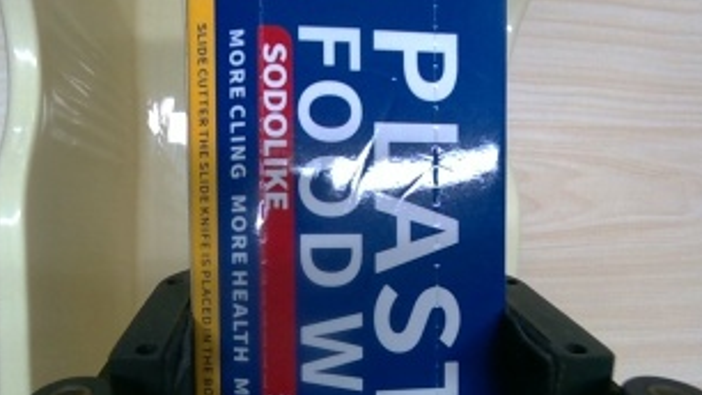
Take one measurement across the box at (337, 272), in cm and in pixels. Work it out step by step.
True size ≈ 5.3 cm
Edges: (193, 272), (503, 272)
Size in the image = 503 - 193 = 310 px
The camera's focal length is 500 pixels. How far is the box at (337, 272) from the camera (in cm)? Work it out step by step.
Depth = focal length × true size / size in the image = 500 × 5.3 / 310 = 8.5 cm
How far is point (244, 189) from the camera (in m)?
0.08
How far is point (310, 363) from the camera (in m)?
0.08
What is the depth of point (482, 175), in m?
0.09
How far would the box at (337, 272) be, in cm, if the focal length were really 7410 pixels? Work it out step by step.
Depth = focal length × true size / size in the image = 7410 × 5.3 / 310 = 126.7 cm
